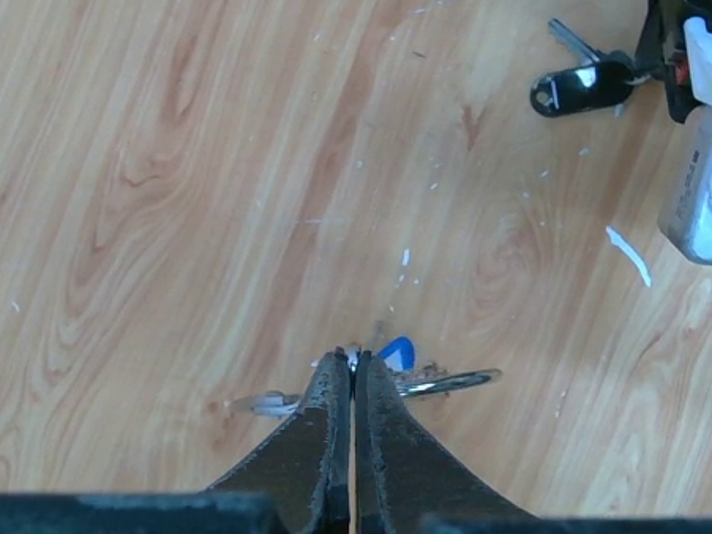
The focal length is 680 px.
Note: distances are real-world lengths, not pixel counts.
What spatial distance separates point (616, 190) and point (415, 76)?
115mm

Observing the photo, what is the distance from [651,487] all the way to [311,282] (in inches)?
7.41

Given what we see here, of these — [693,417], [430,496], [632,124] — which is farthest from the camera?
[632,124]

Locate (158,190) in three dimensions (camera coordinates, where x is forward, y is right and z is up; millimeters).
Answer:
(373, -107, 41)

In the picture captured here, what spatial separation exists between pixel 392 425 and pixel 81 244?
31.9cm

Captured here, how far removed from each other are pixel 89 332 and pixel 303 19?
205 mm

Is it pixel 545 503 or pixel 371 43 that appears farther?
pixel 371 43

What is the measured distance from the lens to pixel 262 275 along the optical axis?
0.36 m

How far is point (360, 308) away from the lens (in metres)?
0.34

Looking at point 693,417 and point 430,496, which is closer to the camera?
point 430,496

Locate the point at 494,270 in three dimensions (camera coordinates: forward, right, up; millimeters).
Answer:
(334, 68, -2)

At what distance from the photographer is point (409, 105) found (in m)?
0.35

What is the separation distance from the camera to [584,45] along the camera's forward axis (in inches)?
13.31

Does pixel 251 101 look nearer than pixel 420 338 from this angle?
No

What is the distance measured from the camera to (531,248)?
1.089 ft

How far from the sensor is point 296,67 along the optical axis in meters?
0.37

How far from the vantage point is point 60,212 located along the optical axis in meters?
0.38

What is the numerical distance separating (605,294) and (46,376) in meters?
0.29

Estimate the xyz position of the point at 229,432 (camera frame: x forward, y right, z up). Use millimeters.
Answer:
(348, -65, -85)

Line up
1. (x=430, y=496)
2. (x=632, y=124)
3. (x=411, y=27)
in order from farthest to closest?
(x=411, y=27) > (x=632, y=124) > (x=430, y=496)

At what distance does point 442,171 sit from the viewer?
345 mm

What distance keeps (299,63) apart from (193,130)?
2.66 inches

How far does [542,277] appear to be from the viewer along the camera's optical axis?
1.080 feet
